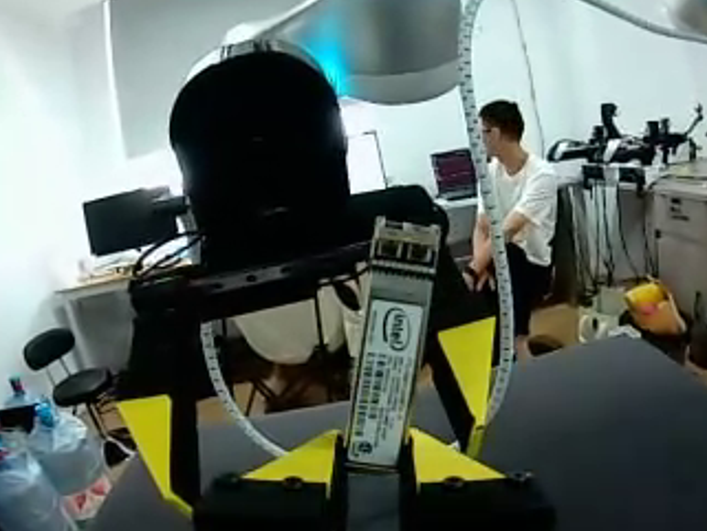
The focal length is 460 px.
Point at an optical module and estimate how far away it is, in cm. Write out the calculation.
Position in the image: (388, 344)
Opposite edges: (375, 471), (407, 224)
Size in the image = sqrt((407 - 375)^2 + (471 - 224)^2) = 249 px
True size ≈ 5.9 cm
Depth = focal length * true size / size in the image = 460 * 5.9 / 249 = 10.9 cm
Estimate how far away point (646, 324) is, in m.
1.44
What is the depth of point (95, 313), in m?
2.61
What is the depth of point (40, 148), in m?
2.19
